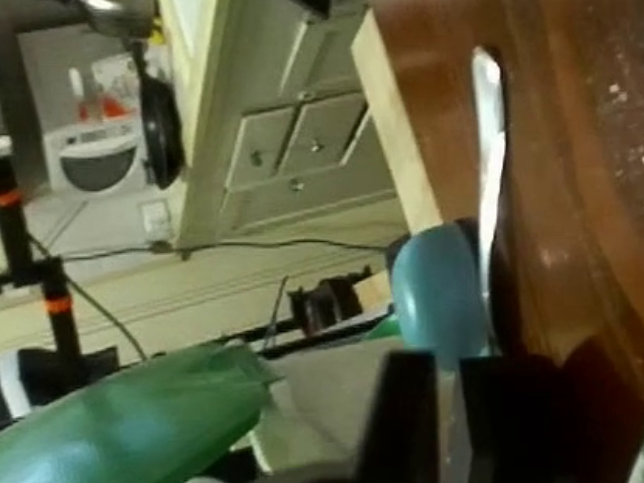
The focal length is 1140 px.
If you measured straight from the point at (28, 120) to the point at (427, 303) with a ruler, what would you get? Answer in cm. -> ~228.5 cm
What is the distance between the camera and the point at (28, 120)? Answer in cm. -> ~268.1 cm
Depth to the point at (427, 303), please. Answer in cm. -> ~51.9 cm
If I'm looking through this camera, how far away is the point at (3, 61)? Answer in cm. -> ~267.0 cm
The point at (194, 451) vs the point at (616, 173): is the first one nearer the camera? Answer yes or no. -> No
